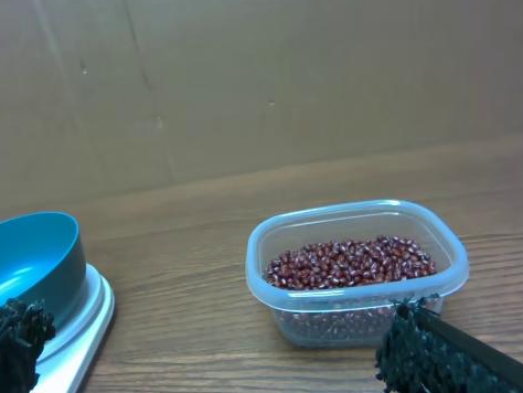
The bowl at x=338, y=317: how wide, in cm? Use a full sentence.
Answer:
In reality, the bowl at x=338, y=317 is 14.9 cm wide.
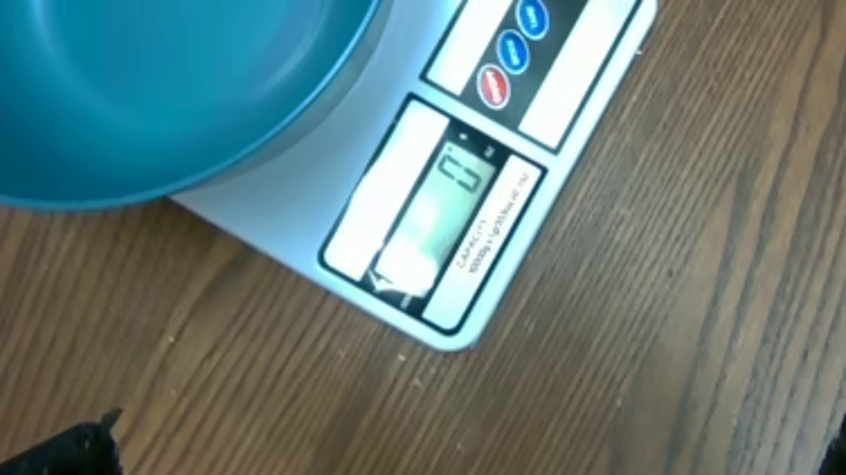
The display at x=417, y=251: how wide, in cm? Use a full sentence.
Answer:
In reality, the display at x=417, y=251 is 2.0 cm wide.
